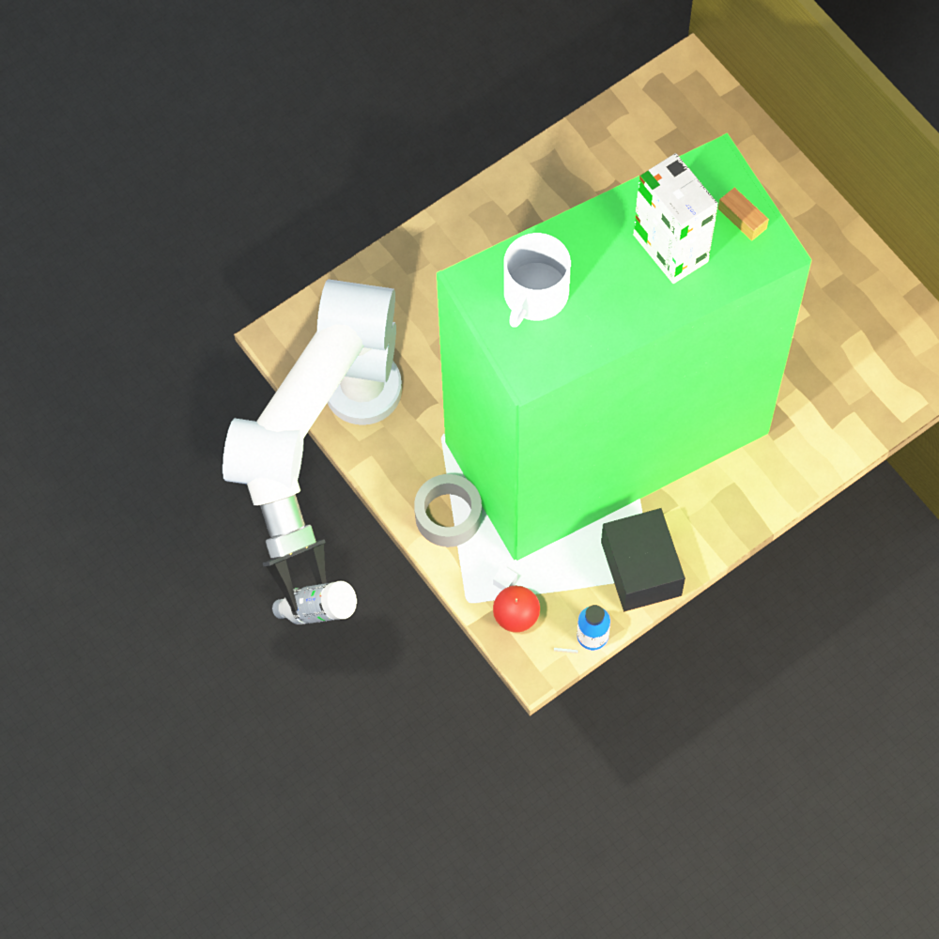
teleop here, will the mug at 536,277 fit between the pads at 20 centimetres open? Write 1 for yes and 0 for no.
1

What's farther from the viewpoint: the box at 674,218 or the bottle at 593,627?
The bottle.

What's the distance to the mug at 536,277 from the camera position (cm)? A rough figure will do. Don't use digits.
Three hundred fifty-two centimetres.

